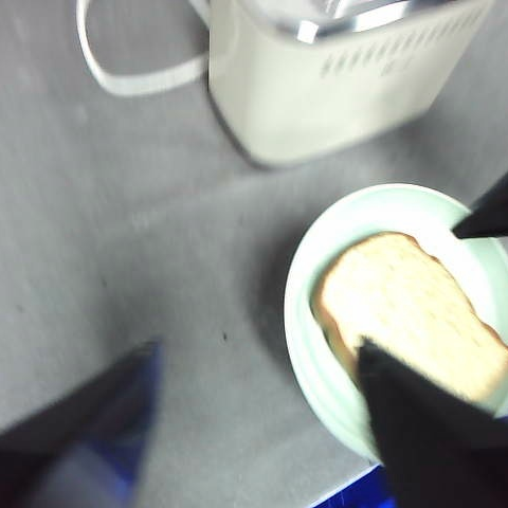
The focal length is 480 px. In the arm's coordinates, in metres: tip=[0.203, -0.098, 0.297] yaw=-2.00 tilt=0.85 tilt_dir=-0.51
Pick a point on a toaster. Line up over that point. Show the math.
Toaster: at (312, 76)
Going straight down, the gripper lands at: (228, 457)
Gap right in the picture ≈ 0.057 m
Gap up in the picture ≈ 0.267 m
Picture right, in the arm's axes = (cos(yaw), sin(yaw)) = (cos(-2.00), sin(-2.00)) = (-0.416, -0.909)
Picture up, in the arm's axes = (-sin(yaw), cos(yaw)) = (0.909, -0.416)
Move = gap right × picture right + gap up × picture up = 0.057 × (-0.416, -0.909) + 0.267 × (0.909, -0.416) = (0.219, -0.163) m
Goal = tip + move = (0.203, -0.098) + (0.219, -0.163) = (0.422, -0.261) m
Length of the move = √(0.219² + (-0.163)²) = 0.273 m
Lined up before the move (within 0.02 m)? 0.273 ≥ 0.02, so no
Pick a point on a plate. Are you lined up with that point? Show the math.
Plate: at (421, 212)
Going straight down, the gripper lands at: (228, 457)
Gap right in the picture ≈ 0.143 m
Gap up in the picture ≈ 0.166 m
Picture right, in the arm's axes = (cos(yaw), sin(yaw)) = (cos(-2.00), sin(-2.00)) = (-0.416, -0.909)
Picture up, in the arm's axes = (-sin(yaw), cos(yaw)) = (0.909, -0.416)
Move = gap right × picture right + gap up × picture up = 0.143 × (-0.416, -0.909) + 0.166 × (0.909, -0.416) = (0.091, -0.199) m
Goal = tip + move = (0.203, -0.098) + (0.091, -0.199) = (0.294, -0.297) m
Length of the move = √(0.091² + (-0.199)²) = 0.219 m
Lined up (within 0.02 m)? 0.219 ≥ 0.02, so no
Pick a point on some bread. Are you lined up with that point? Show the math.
Bread: at (388, 293)
Going straight down, the gripper lands at: (228, 457)
Gap right in the picture ≈ 0.109 m
Gap up in the picture ≈ 0.097 m
Picture right, in the arm's axes = (cos(yaw), sin(yaw)) = (cos(-2.00), sin(-2.00)) = (-0.416, -0.909)
Picture up, in the arm's axes = (-sin(yaw), cos(yaw)) = (0.909, -0.416)
Move = gap right × picture right + gap up × picture up = 0.109 × (-0.416, -0.909) + 0.097 × (0.909, -0.416) = (0.043, -0.139) m
Goal = tip + move = (0.203, -0.098) + (0.043, -0.139) = (0.246, -0.237) m
Length of the move = √(0.043² + (-0.139)²) = 0.145 m
Lined up (within 0.02 m)? 0.145 ≥ 0.02, so no
